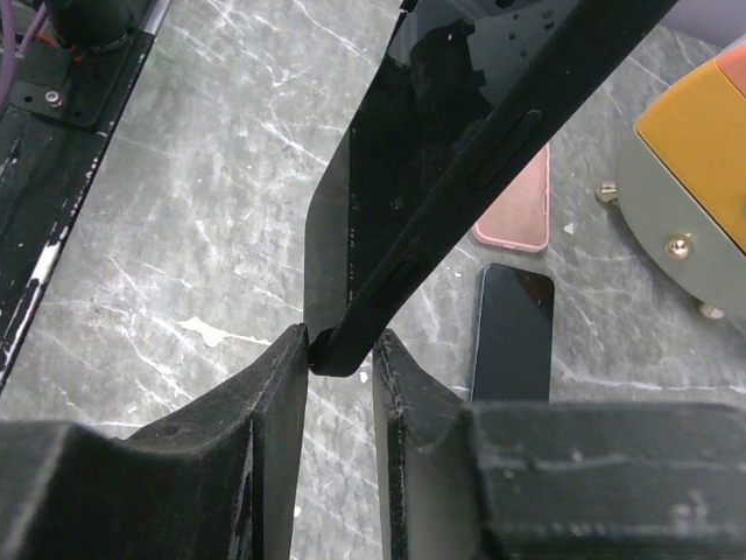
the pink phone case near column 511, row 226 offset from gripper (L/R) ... right: 14.8 cm
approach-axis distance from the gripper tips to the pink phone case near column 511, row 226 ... 26.8 cm
